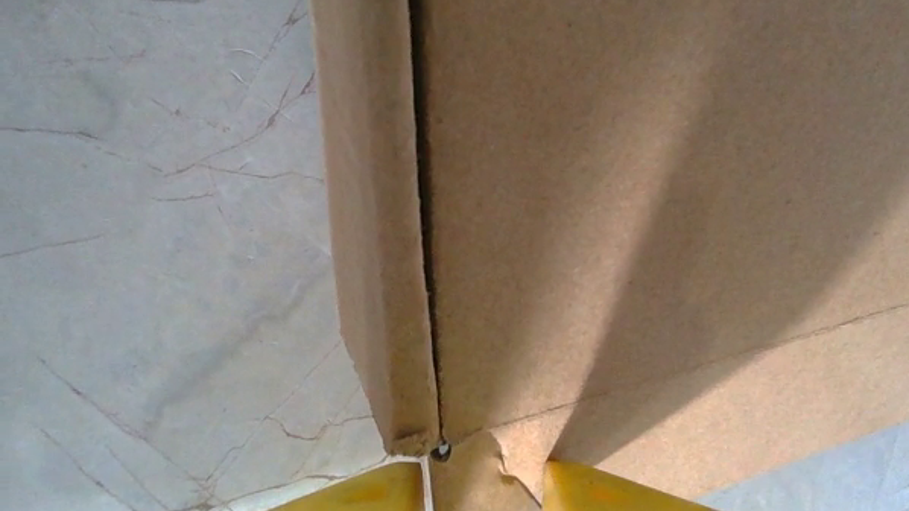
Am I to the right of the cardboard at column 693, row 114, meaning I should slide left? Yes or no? No
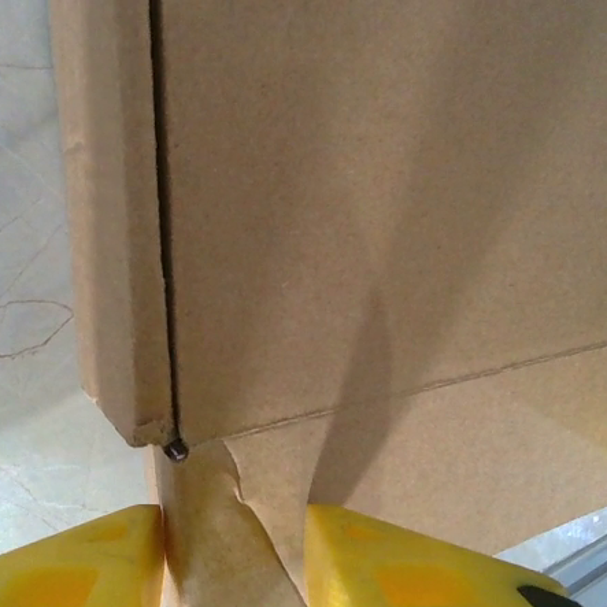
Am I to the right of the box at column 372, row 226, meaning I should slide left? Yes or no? No
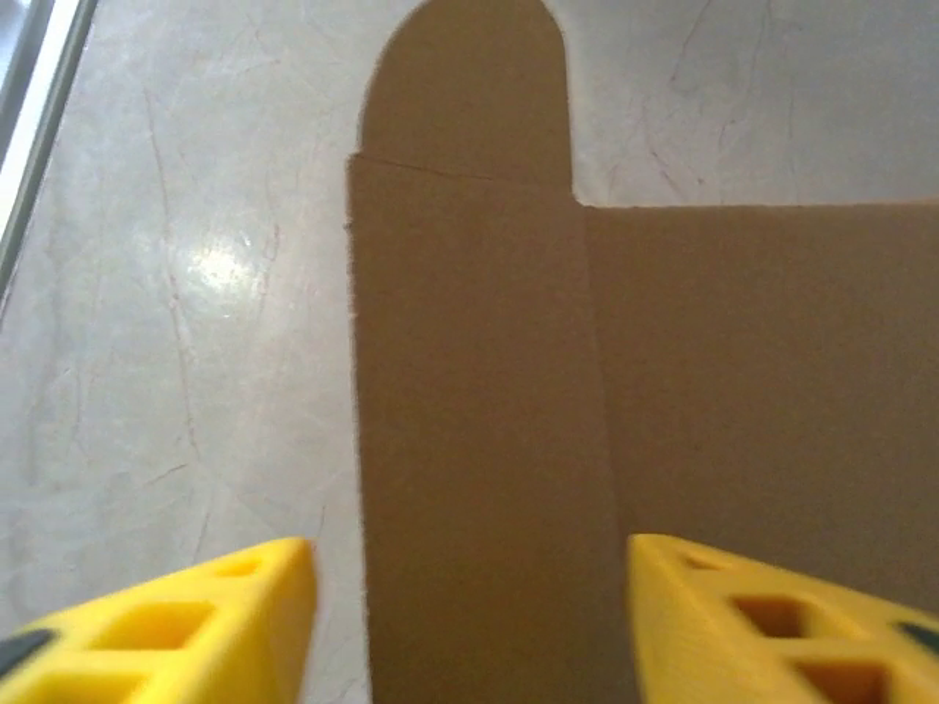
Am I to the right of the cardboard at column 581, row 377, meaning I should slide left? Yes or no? No
